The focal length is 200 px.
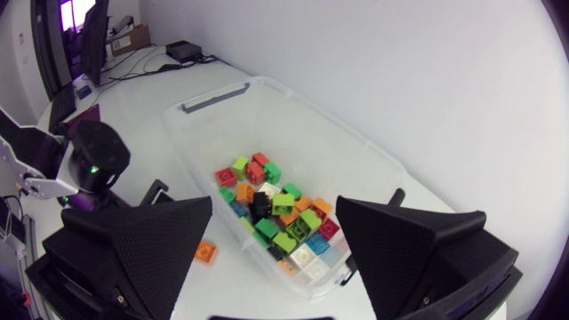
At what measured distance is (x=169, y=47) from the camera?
859mm

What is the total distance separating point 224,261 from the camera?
10.76 inches

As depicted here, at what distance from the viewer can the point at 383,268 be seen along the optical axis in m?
0.063

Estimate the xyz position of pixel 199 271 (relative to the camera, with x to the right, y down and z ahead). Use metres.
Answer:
(-0.118, 0.187, 0.254)

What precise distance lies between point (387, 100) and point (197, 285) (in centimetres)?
53.8

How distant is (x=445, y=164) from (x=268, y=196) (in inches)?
17.00

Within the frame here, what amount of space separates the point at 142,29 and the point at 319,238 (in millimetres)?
2335

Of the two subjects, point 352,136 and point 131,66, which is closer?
point 352,136

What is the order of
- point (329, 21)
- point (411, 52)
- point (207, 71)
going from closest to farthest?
point (411, 52) → point (329, 21) → point (207, 71)

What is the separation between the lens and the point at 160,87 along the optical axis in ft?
2.095

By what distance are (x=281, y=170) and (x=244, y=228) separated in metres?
0.233

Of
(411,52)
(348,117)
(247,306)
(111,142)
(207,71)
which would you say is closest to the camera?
(111,142)

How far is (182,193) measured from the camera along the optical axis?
352 mm

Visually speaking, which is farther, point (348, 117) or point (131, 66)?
point (131, 66)

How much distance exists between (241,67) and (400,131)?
630 millimetres

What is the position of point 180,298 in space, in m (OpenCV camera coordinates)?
(-0.144, 0.222, 0.216)

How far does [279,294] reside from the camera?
0.244m

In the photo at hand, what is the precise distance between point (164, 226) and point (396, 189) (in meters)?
0.203

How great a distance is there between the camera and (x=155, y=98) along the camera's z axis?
0.583 metres

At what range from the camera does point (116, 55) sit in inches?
55.63

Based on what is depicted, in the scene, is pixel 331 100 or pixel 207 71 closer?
pixel 331 100

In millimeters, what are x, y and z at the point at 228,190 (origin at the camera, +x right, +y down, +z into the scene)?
(-83, 72, 343)

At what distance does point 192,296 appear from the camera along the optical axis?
0.731 feet
